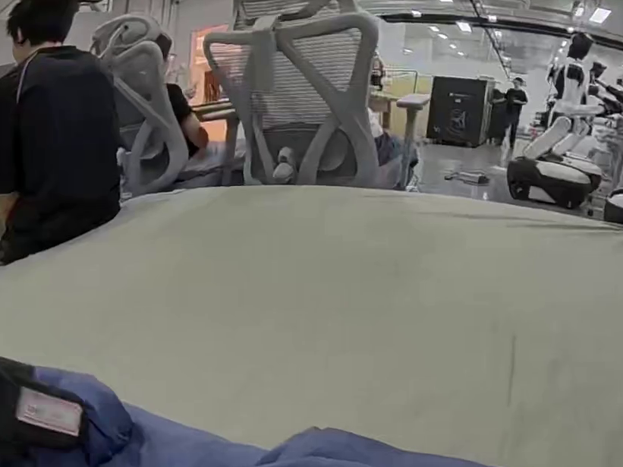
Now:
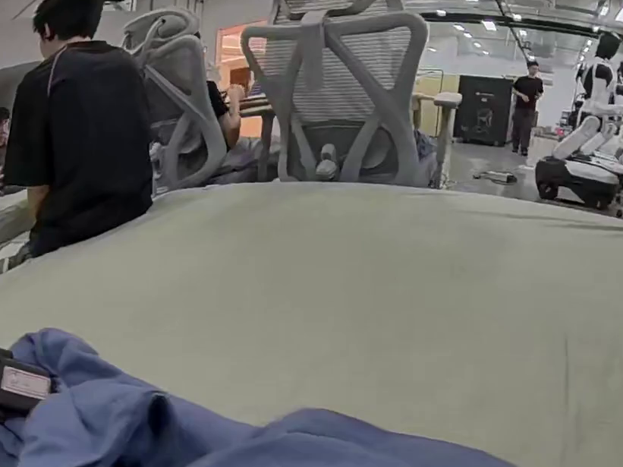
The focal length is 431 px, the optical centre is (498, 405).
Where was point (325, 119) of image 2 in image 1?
[283, 122]
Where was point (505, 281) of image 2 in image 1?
[461, 282]
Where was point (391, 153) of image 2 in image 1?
[349, 155]
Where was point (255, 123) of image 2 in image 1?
[220, 127]
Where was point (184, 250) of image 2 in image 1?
[147, 258]
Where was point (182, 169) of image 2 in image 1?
[145, 175]
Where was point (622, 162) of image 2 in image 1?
[595, 162]
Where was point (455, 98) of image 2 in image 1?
[423, 99]
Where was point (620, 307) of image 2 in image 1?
[577, 306]
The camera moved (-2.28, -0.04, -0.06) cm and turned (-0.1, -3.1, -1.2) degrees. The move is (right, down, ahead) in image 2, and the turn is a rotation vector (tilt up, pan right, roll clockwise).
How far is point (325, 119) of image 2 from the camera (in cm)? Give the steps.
In image 1: (283, 122)
Lens distortion: too large to triangulate
Depth by eye ≈ 97.2 cm
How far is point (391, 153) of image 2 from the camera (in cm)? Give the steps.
In image 1: (349, 155)
Lens distortion: too large to triangulate
Depth by eye ≈ 110.4 cm
